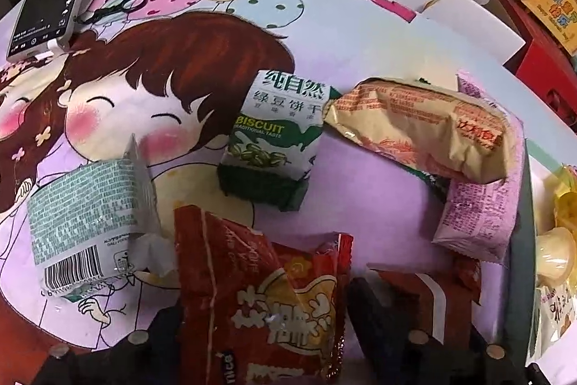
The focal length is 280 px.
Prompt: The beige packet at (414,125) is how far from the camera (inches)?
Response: roughly 4.3 inches

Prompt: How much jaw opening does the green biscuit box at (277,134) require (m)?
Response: roughly 0.040 metres

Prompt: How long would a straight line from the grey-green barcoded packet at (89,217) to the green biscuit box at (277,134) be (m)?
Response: roughly 0.089 metres

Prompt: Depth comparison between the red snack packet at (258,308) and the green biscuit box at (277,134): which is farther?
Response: the green biscuit box

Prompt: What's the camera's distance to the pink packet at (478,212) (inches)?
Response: roughly 4.6 inches

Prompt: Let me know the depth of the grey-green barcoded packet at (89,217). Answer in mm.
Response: roughly 97 millimetres

